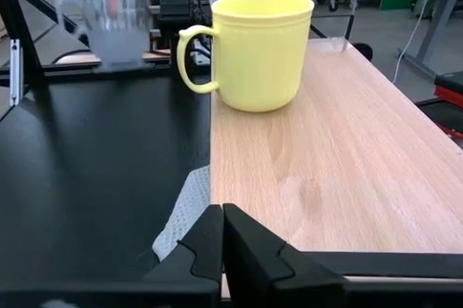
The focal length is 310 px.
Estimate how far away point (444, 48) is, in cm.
269.7
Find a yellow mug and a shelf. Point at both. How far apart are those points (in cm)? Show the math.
Yellow mug: pixel (261, 50), depth ≈ 24.9 cm
Shelf: pixel (342, 153), depth ≈ 24.2 cm
Gap across the image ≈ 10.5 cm
Depth gap = 24.9 − 24.2 = 0.7 cm
Distance = √(gap across the image² + depth gap²) = √(10.5² + 0.7²) = 10.5 cm
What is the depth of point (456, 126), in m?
1.769
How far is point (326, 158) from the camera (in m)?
0.238
